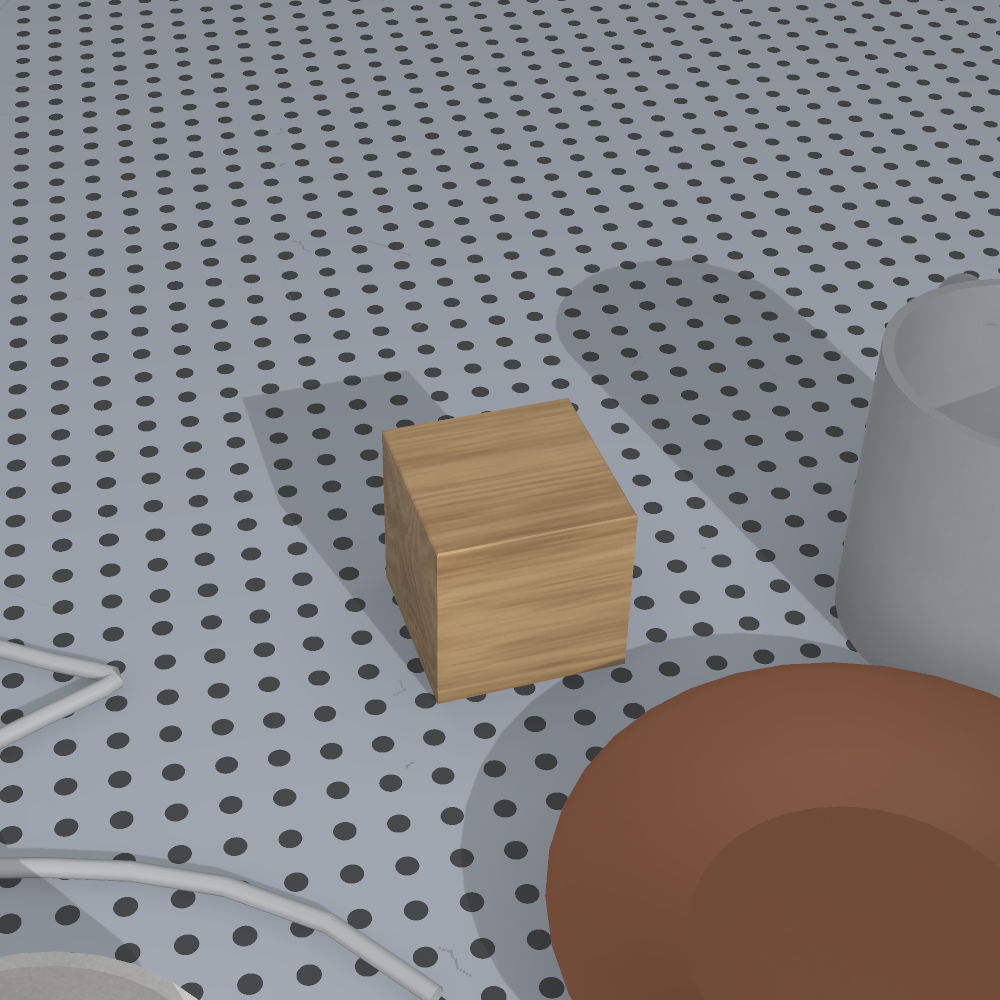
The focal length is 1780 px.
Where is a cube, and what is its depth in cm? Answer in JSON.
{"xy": [507, 548], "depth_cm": 44.0}
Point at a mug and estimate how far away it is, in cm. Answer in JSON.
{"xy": [930, 493], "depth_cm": 43.8}
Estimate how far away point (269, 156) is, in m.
0.694
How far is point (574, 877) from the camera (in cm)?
40.1
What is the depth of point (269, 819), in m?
0.437
